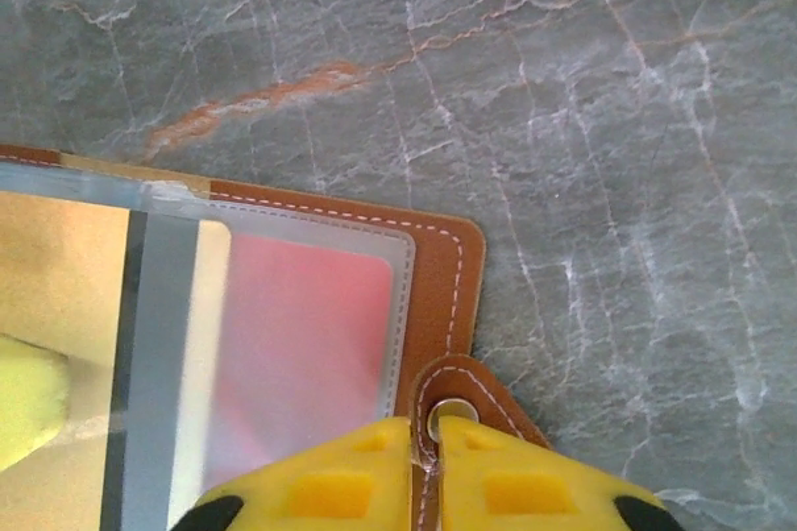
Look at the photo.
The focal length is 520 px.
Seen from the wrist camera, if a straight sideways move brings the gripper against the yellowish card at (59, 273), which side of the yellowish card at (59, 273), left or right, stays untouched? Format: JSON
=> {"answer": "left"}
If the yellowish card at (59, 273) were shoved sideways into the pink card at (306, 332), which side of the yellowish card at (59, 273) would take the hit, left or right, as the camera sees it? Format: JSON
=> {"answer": "right"}
